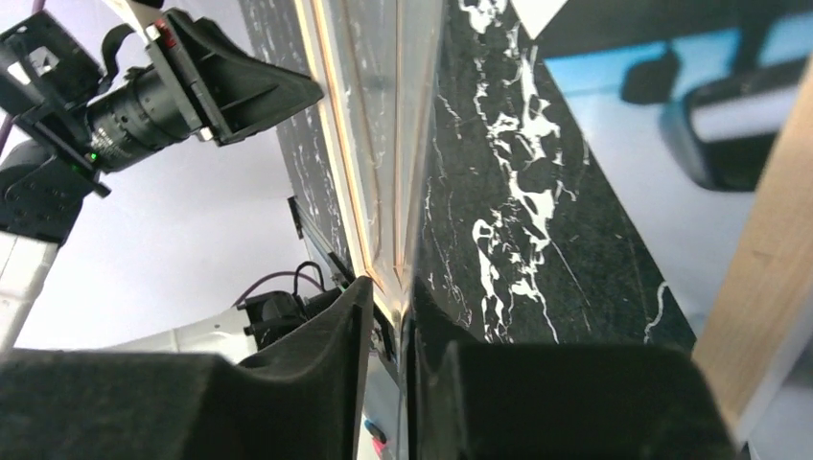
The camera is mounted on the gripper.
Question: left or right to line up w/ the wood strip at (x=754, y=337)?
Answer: right

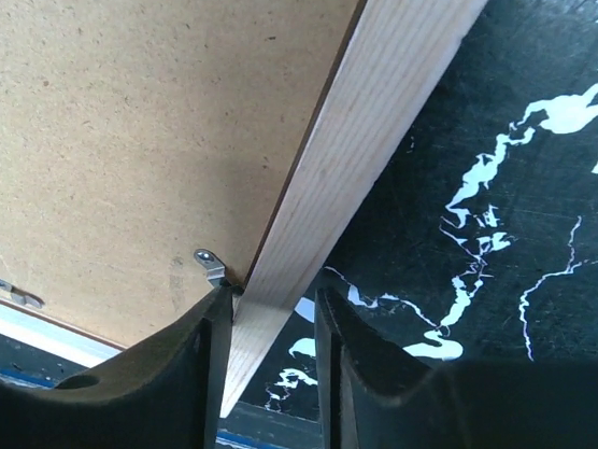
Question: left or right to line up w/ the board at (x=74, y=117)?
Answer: left

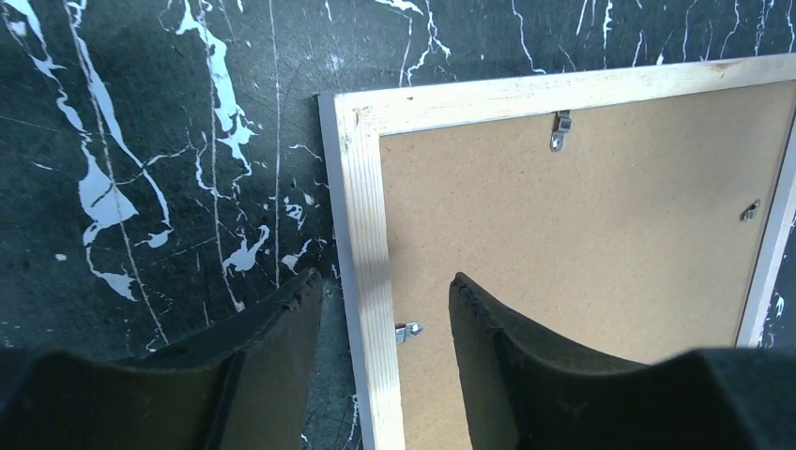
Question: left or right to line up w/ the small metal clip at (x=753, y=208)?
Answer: right

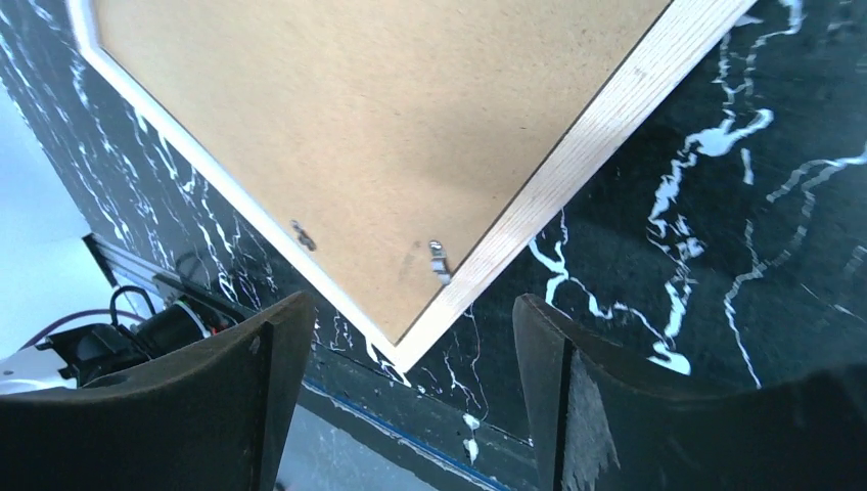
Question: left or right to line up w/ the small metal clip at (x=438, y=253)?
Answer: right

